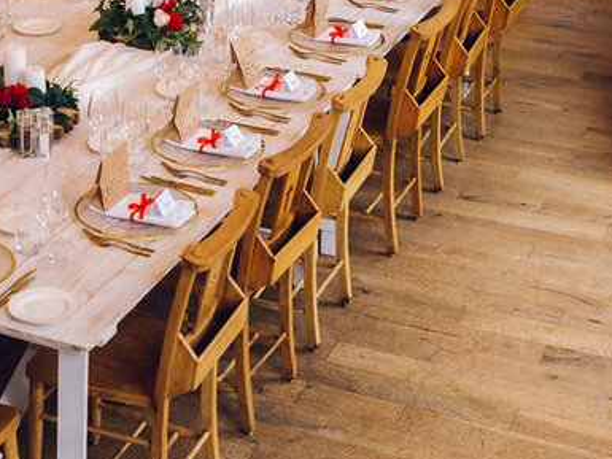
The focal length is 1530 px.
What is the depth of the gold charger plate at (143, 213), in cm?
449.2
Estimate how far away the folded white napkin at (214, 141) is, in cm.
498.0
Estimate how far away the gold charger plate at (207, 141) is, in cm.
493.4
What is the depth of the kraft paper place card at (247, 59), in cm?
545.3
